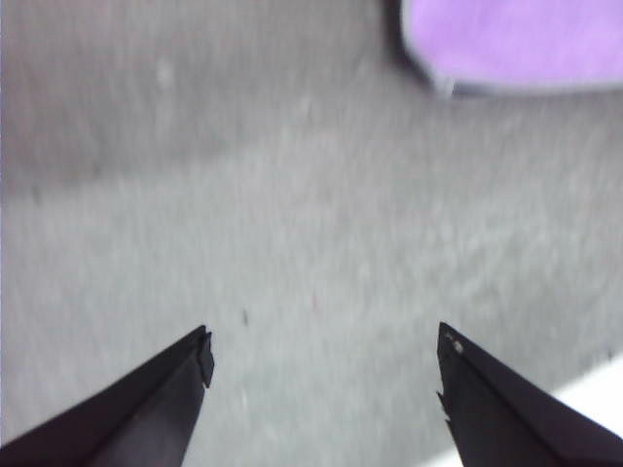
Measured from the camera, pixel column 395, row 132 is 11 inches away.
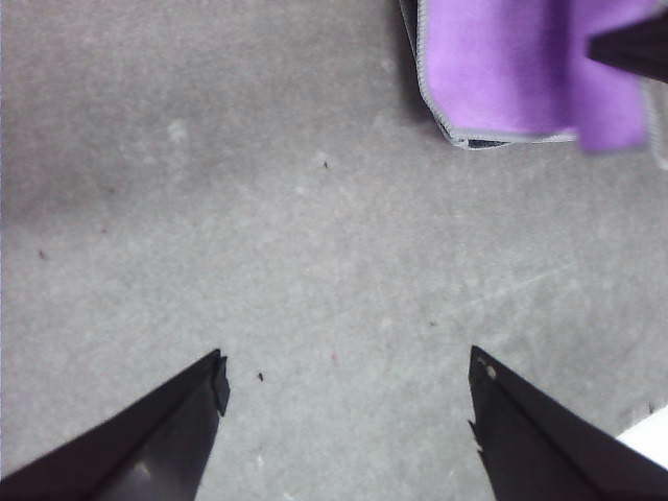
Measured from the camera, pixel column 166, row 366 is 10 inches away.
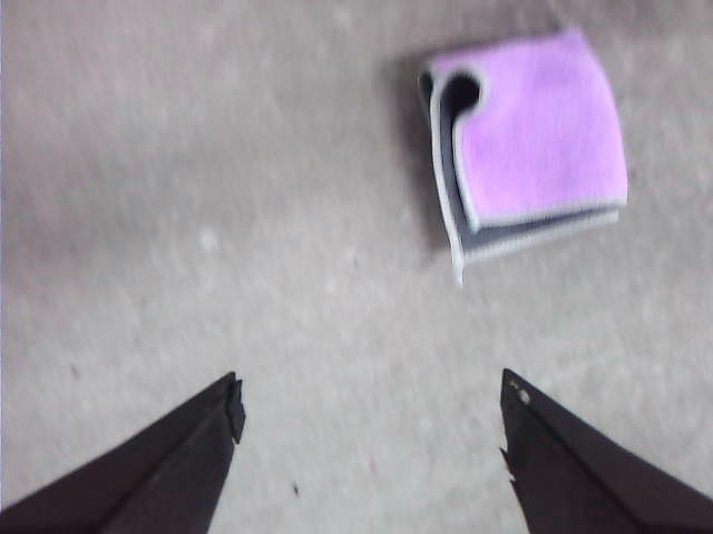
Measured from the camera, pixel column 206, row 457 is 4 inches away.
